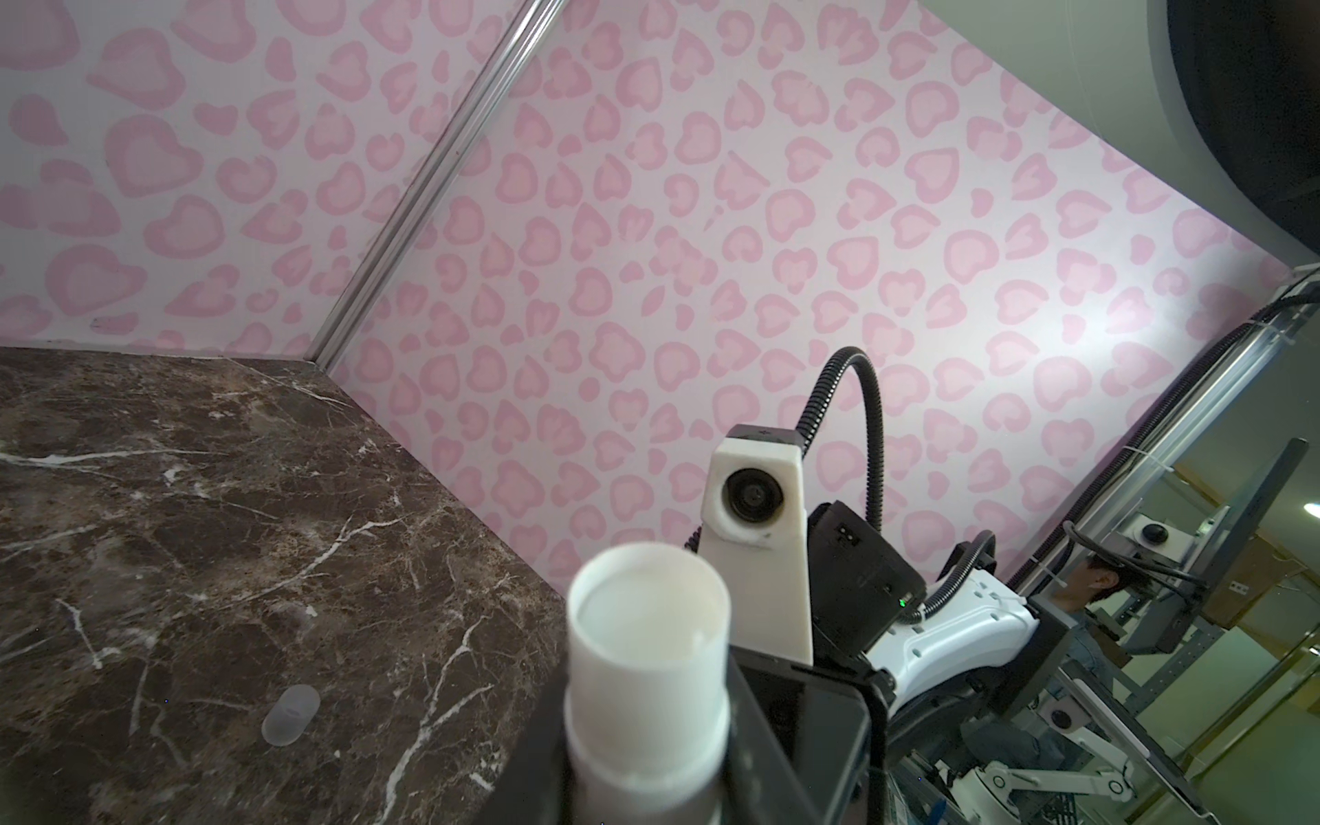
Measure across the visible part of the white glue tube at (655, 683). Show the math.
Actual size ≈ 2.1 cm
Edge pixels: (569, 682), (725, 684)
Apparent size = √((725 - 569)² + (684 - 682)²) = 156 px
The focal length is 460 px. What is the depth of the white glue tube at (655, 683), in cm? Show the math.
Depth = focal length × actual size / apparent size = 460 × 2.1 / 156 = 6.2 cm
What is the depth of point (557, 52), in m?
0.702
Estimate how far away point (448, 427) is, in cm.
75.9
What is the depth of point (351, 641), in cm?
40.6
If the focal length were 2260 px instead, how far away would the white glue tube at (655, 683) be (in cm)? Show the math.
Depth = focal length × actual size / apparent size = 2260 × 2.1 / 156 = 30.4 cm
